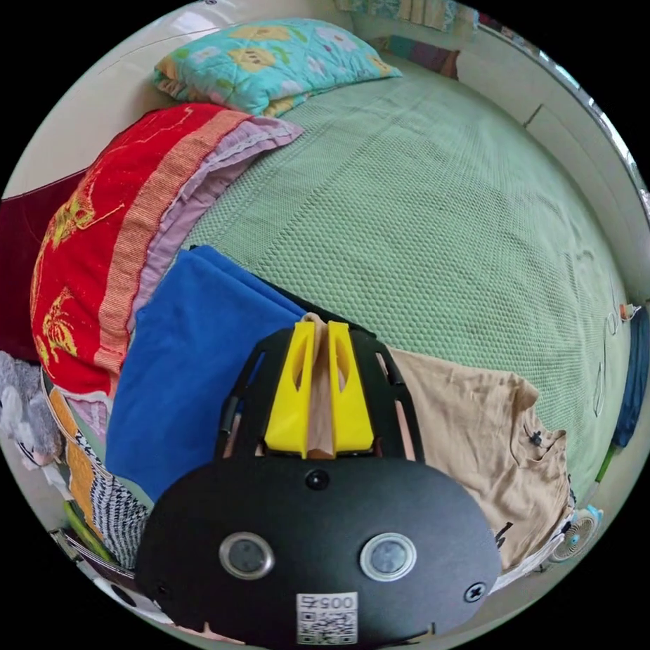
Operator: The spot at (491, 260): how much farther than the spot at (265, 478)?
Robot: Approximately 5.5 in.
Operator: Tell me the distance between the camera and the spot at (211, 480).
Robot: Its depth is about 1.6 in.
Operator: I need to know which of the spot at (155, 249) and the spot at (171, 343) is farther from the camera.
Robot: That would be the spot at (155, 249).
Operator: The spot at (410, 229) — depth?
Robot: Roughly 7.6 in from the viewpoint.
Operator: What's the as-the-crow-flies distance from the spot at (265, 478) to the spot at (410, 229)?
Robot: Close to 9.4 in.
Operator: Any idea how far the spot at (171, 343) is from the spot at (491, 260)?
Robot: roughly 13.9 in
Operator: I'd like the distance from the camera to the spot at (446, 361).
Robot: 6.5 in or so.
